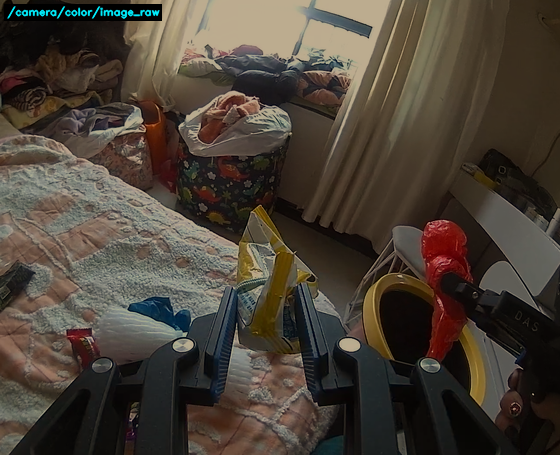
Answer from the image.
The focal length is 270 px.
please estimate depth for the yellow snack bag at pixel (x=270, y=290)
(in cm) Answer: 10.6 centimetres
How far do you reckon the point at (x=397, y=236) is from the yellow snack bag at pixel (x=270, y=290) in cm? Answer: 84.9 centimetres
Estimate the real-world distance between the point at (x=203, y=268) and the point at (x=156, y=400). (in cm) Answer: 29.5 centimetres
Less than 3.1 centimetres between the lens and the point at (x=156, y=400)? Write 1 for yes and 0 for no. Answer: 0
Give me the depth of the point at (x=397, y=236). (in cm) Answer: 85.3 centimetres
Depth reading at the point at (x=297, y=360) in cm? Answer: 26.9 centimetres
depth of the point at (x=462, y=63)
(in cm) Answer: 86.4 centimetres
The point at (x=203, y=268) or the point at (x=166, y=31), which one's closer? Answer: the point at (x=203, y=268)
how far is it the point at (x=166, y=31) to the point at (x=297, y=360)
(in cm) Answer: 169.1 centimetres
